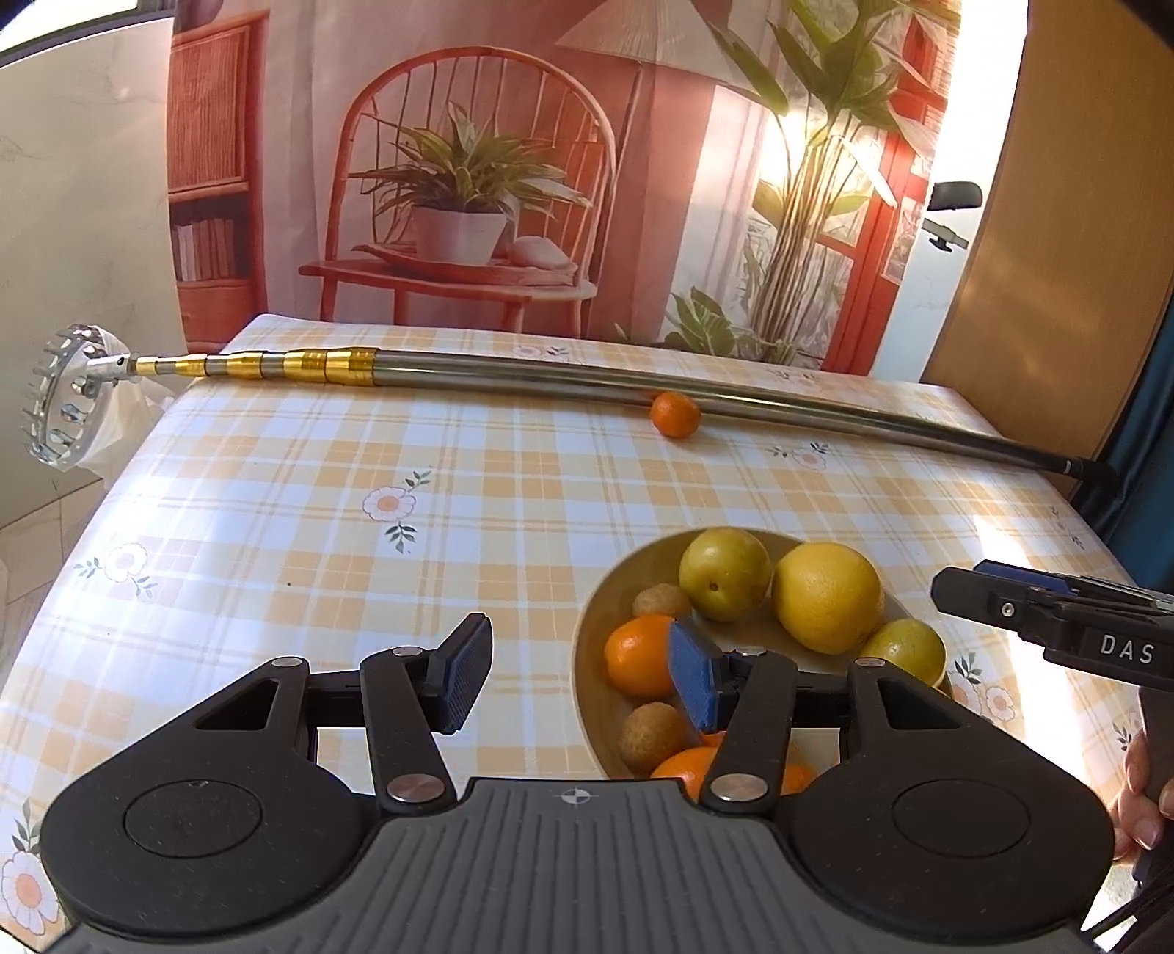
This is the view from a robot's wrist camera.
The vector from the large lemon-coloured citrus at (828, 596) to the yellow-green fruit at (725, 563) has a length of 5.2 cm.
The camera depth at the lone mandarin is 39.2 cm.
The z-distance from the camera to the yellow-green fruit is 24.6 cm.
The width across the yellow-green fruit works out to 4.5 cm.
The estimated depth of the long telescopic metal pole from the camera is 41.6 cm.
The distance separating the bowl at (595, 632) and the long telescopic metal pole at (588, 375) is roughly 24.2 cm.
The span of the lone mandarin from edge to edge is 3.9 cm.
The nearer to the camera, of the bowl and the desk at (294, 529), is the bowl.
